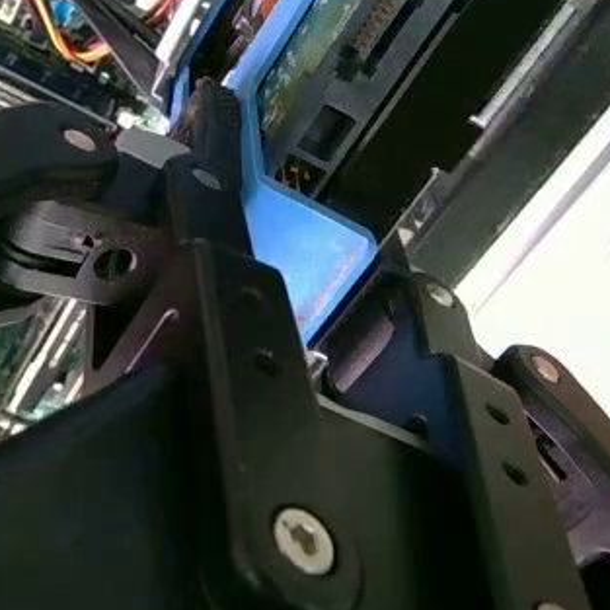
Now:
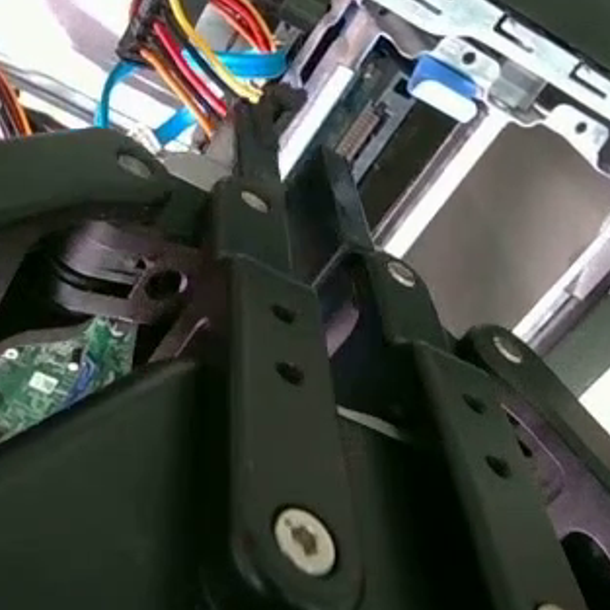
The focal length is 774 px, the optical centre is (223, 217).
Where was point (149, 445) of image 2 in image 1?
on the gripper
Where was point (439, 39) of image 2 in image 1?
out of view
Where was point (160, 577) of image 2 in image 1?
on the gripper
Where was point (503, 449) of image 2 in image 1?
on the gripper
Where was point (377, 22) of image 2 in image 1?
out of view
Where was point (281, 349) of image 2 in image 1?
on the gripper
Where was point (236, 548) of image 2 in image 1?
on the gripper
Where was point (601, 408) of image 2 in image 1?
out of view
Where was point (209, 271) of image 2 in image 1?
on the gripper
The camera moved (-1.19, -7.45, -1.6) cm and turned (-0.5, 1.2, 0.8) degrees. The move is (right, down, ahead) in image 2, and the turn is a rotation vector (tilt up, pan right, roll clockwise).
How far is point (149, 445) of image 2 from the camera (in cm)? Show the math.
Match in image 1: it moves with the camera, so can't triangulate
Depth: about 7.5 cm
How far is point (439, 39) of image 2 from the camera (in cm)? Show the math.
Match in image 1: out of view, so can't triangulate
Depth: about 18.1 cm
